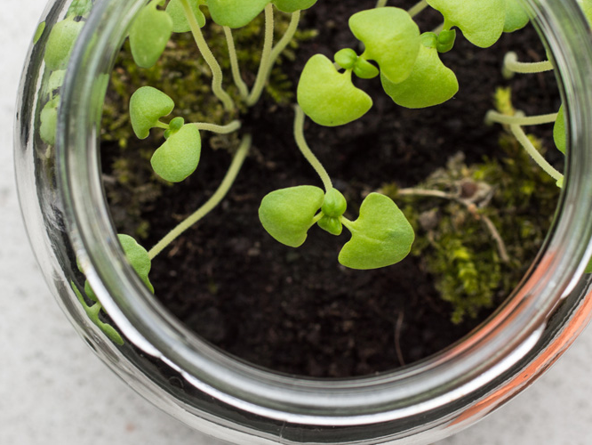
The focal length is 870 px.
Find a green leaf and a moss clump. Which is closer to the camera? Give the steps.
Green leaf: pixel (468, 6), depth ≈ 12.5 cm
Moss clump: pixel (479, 225), depth ≈ 16.7 cm
Depths: 12.5 < 16.7
Closer to the camera: green leaf
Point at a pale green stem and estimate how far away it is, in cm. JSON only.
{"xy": [208, 202], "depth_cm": 15.5}
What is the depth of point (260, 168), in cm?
17.0
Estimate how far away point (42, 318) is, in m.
0.188
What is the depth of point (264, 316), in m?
0.173
